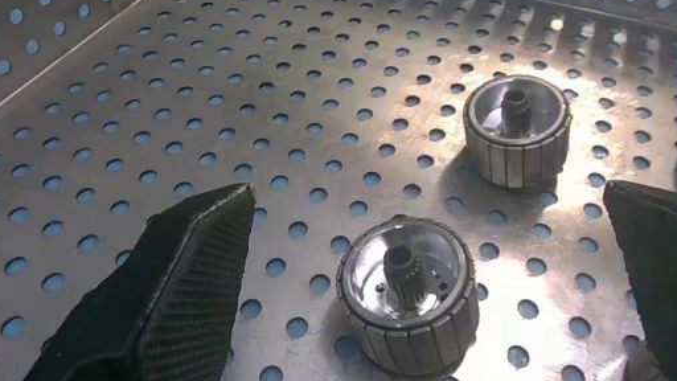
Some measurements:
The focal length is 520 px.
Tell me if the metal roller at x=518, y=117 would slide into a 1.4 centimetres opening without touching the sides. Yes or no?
No
